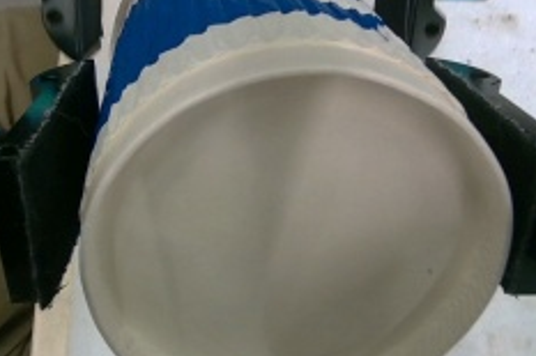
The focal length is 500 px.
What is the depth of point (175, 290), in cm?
7.6
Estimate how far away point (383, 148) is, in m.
0.07
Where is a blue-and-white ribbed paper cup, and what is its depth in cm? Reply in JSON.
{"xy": [295, 244], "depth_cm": 7.4}
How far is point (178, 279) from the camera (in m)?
0.08
